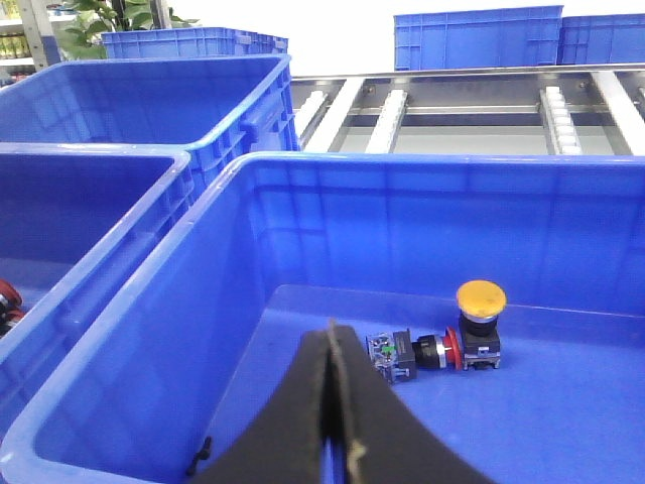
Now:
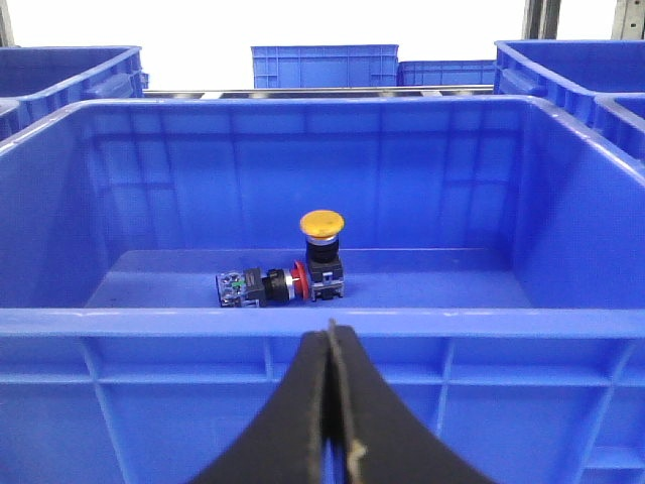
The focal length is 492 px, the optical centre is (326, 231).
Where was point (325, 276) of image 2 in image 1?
[480, 350]
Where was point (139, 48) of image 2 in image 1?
[289, 58]
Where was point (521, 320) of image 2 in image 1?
out of view
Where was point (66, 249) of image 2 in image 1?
[232, 302]
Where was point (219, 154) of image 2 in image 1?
[372, 207]
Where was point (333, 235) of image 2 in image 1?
[493, 315]
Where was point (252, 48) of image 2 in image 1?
[395, 17]
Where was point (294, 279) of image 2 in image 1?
[446, 348]
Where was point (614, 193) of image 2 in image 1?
out of view
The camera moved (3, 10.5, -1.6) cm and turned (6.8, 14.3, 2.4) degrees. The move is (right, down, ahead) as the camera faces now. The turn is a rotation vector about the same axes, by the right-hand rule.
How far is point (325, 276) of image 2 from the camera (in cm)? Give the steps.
Match in image 1: (480, 350)
Lens distortion: small
Corrected for the turn = (480, 350) rotated by (-6.8, -14.3, -2.4) degrees = (361, 403)
Shift in y = 403 - 276 = 127 px
Pixels from centre = 403 - 231 = 172 px
Depth = (focal length × move down - pixels from centre × move ahead) / shift = (492 × 10.5 - 172 × (-1.6)) / 127 = (5166 - (-275.2)) / 127 = 5441.2 / 127 = 42.8 cm
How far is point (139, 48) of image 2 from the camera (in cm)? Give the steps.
Match in image 1: (289, 58)
Lens distortion: small
Corrected for the turn = (289, 58) rotated by (-6.8, -14.3, -2.4) degrees = (158, 119)
Shift in y = 119 - 48 = 71 px
Pixels from centre = 119 - 231 = -112 px
Depth = (focal length × move down - pixels from centre × move ahead) / shift = (492 × 10.5 - (-112) × (-1.6)) / 71 = (5166 - 179.2) / 71 = 4986.8 / 71 = 70.2 cm
